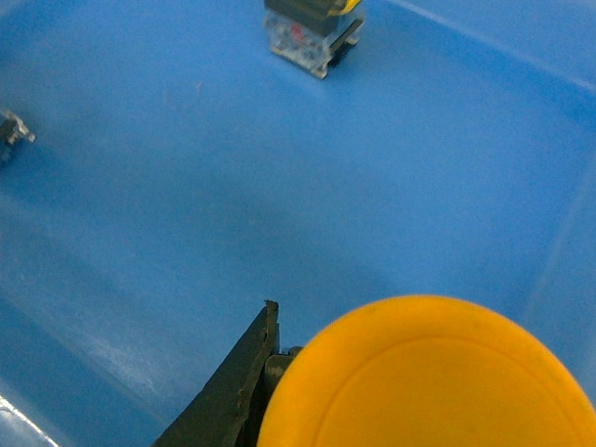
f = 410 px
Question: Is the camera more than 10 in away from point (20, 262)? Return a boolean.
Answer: false

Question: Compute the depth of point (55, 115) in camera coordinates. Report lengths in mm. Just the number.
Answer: 190

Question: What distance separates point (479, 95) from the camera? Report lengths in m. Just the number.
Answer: 0.19

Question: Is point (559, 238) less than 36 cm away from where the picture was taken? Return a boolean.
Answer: true

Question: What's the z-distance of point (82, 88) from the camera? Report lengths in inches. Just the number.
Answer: 8

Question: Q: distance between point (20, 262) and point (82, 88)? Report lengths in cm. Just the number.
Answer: 9

